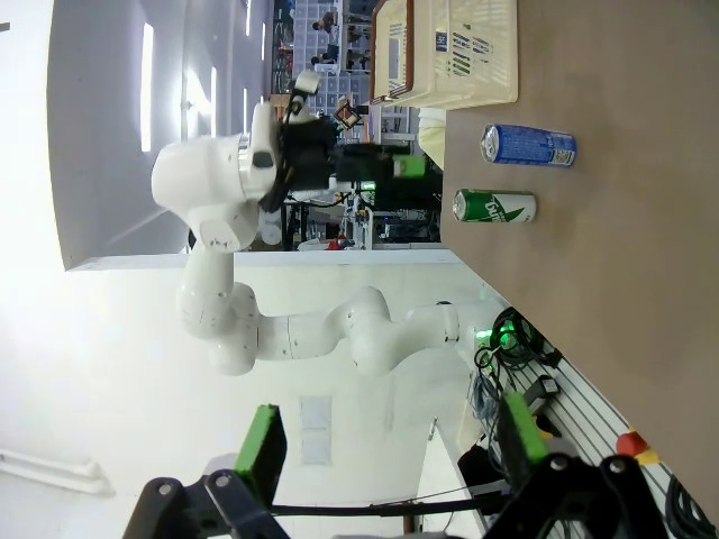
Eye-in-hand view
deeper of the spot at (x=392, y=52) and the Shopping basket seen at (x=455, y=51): spot at (x=392, y=52)
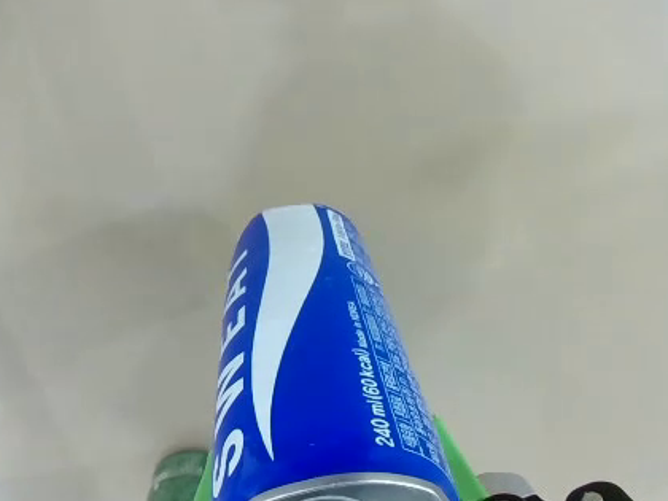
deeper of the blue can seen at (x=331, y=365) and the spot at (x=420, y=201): spot at (x=420, y=201)
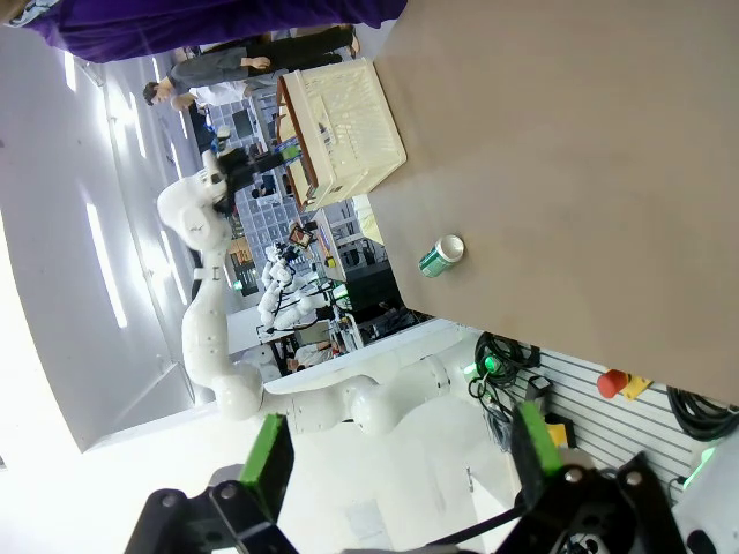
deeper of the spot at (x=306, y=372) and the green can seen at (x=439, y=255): spot at (x=306, y=372)
